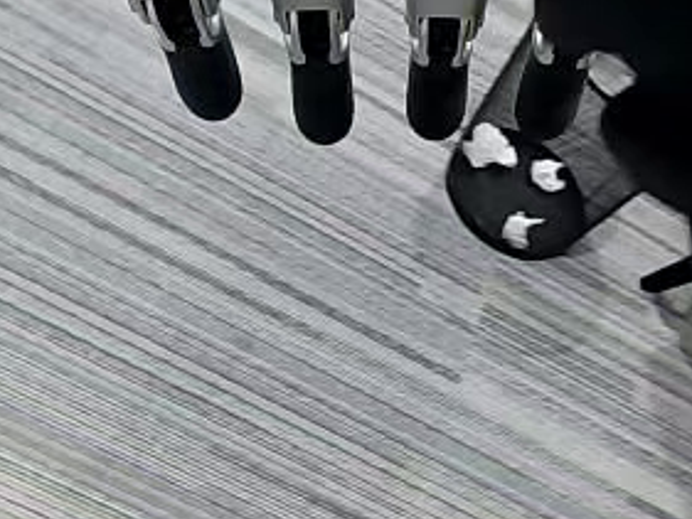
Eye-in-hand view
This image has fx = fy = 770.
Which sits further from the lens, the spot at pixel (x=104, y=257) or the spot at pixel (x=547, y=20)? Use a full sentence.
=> Depth comparison of the spot at pixel (x=547, y=20) and the spot at pixel (x=104, y=257): the farther is the spot at pixel (x=104, y=257).
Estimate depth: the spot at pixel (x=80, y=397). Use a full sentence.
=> Seen from the camera, the spot at pixel (x=80, y=397) lies at a depth of 24 inches.
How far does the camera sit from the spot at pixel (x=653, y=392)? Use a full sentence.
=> In this image, the depth of the spot at pixel (x=653, y=392) is roughly 31 inches.
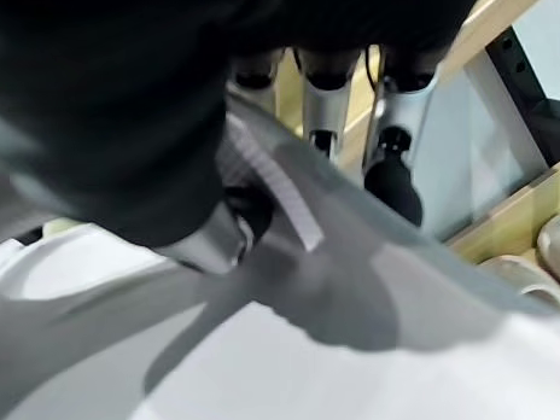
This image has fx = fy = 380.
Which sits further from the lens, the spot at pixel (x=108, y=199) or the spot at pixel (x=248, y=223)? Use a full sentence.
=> Depth comparison of the spot at pixel (x=248, y=223) and the spot at pixel (x=108, y=199): the farther is the spot at pixel (x=248, y=223).
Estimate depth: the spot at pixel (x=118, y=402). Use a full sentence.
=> Seen from the camera, the spot at pixel (x=118, y=402) lies at a depth of 4 inches.
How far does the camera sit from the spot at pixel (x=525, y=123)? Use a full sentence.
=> In this image, the depth of the spot at pixel (x=525, y=123) is roughly 18 inches.
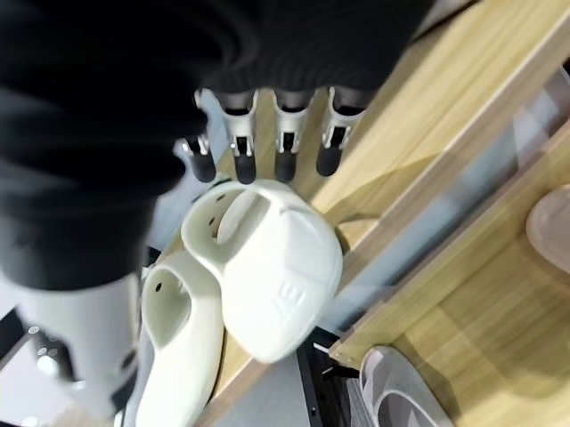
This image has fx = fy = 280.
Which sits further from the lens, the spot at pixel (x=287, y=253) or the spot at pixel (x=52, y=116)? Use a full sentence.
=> Depth comparison of the spot at pixel (x=52, y=116) and the spot at pixel (x=287, y=253): the farther is the spot at pixel (x=287, y=253).
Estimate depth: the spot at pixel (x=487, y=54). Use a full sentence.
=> Seen from the camera, the spot at pixel (x=487, y=54) lies at a depth of 5 inches.
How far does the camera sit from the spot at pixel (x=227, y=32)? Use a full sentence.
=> In this image, the depth of the spot at pixel (x=227, y=32) is roughly 2 inches.
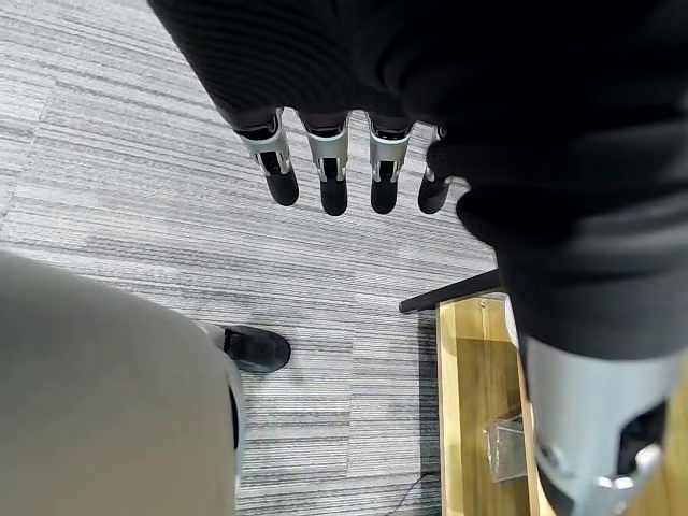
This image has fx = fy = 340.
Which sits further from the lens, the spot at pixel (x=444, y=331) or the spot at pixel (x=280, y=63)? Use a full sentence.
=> Depth comparison of the spot at pixel (x=280, y=63) and the spot at pixel (x=444, y=331): the farther is the spot at pixel (x=444, y=331).
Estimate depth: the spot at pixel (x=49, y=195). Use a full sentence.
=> Seen from the camera, the spot at pixel (x=49, y=195) lies at a depth of 21 inches.
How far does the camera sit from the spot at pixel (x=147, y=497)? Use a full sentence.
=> In this image, the depth of the spot at pixel (x=147, y=497) is roughly 5 inches.
